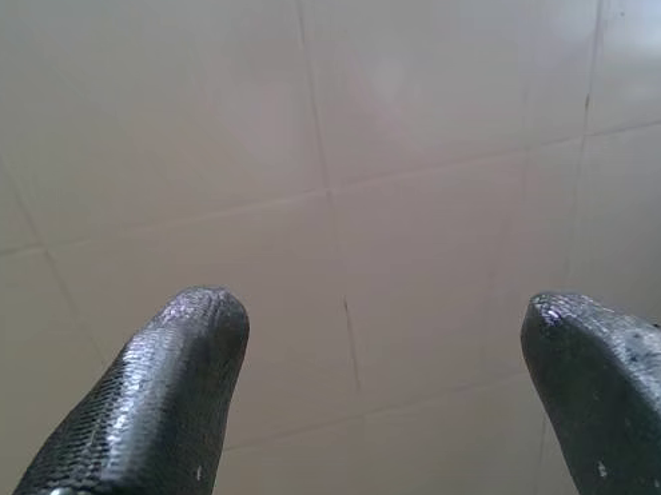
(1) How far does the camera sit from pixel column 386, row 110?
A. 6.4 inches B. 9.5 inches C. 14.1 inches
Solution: C
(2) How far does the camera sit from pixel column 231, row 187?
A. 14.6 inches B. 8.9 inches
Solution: A
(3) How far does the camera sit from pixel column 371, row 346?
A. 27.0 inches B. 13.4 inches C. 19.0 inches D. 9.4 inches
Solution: C
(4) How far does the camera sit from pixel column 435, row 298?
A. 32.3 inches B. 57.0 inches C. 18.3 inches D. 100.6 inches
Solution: C
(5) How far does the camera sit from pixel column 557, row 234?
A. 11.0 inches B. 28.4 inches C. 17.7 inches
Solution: C
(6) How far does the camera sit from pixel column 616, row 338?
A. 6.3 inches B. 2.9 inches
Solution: B
